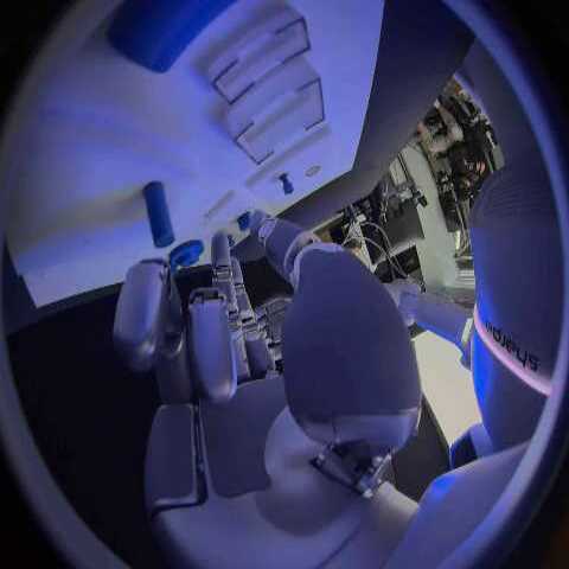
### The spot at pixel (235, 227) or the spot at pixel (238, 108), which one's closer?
spot at pixel (238, 108)

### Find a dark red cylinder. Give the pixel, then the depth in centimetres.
dark red cylinder not found

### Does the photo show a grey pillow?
no

